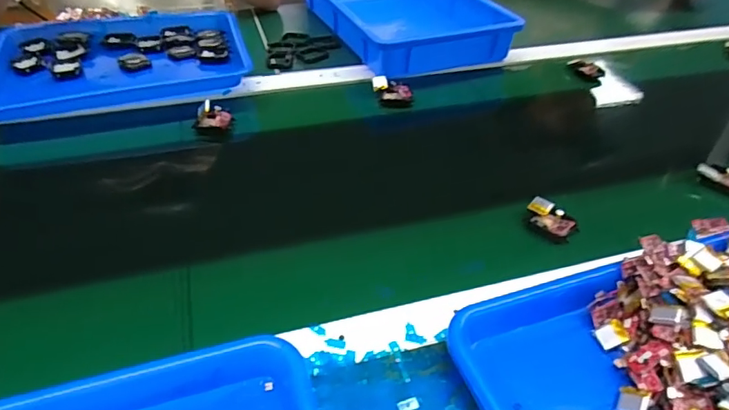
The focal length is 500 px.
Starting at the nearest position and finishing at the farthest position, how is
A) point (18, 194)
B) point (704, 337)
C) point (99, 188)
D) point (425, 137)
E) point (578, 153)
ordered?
1. point (704, 337)
2. point (18, 194)
3. point (99, 188)
4. point (425, 137)
5. point (578, 153)

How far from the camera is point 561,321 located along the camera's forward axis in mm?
392

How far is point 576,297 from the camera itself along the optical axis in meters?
0.394

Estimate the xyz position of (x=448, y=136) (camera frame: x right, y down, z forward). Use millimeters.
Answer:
(182, -149, 1090)

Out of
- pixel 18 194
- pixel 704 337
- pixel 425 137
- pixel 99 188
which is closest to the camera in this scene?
pixel 704 337

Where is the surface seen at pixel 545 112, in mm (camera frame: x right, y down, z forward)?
(453, -232, 1254)

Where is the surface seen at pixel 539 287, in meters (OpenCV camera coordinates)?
(0.137, 0.065, 0.392)

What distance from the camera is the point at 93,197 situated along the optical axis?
886mm

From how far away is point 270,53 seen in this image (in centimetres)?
74.8

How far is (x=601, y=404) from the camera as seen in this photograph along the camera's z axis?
35.4 centimetres

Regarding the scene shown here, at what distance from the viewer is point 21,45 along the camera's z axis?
69.1 centimetres

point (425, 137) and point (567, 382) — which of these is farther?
point (425, 137)

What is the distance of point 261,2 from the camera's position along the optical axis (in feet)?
2.873

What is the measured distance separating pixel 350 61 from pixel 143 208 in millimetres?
511

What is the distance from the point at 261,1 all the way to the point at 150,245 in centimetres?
51.7

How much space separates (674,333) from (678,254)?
0.093m

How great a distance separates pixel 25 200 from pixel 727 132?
1.360 m

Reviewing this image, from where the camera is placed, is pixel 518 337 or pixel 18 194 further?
pixel 18 194

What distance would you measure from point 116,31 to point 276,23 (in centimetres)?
27.0

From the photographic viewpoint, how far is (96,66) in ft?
2.272

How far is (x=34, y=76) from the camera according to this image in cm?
65.4

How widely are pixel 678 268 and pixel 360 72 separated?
0.479 metres
